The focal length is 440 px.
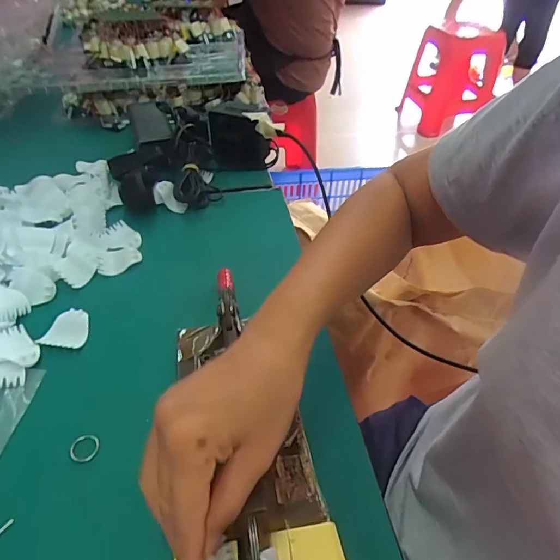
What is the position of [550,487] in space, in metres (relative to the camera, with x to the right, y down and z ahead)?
(0.134, 0.103, 0.216)

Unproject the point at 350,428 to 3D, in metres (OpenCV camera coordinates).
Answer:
(0.068, 0.142, 0.418)

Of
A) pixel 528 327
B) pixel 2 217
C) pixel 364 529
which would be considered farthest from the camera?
pixel 2 217

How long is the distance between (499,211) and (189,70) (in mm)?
599

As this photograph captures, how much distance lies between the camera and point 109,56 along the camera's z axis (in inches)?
28.91

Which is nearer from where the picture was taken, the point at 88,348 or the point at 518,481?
the point at 518,481

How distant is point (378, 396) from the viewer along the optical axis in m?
0.76

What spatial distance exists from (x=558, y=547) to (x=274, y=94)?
159.3cm

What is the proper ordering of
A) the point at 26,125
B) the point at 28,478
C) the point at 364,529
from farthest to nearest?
1. the point at 26,125
2. the point at 364,529
3. the point at 28,478

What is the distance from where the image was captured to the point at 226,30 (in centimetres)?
88.9

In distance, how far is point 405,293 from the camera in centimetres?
61.3

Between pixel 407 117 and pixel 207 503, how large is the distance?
9.112 ft

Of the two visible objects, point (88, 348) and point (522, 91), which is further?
point (88, 348)

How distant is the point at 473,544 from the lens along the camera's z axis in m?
0.30

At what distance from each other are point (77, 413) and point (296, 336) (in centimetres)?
20.9

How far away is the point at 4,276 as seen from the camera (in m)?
0.44

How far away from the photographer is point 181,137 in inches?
22.37

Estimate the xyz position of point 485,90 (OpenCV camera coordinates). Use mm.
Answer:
(1168, -1076, 2480)

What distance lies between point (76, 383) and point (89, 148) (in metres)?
0.47

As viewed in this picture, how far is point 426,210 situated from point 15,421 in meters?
0.38

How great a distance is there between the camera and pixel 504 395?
23.4cm

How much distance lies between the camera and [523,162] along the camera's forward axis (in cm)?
28.4
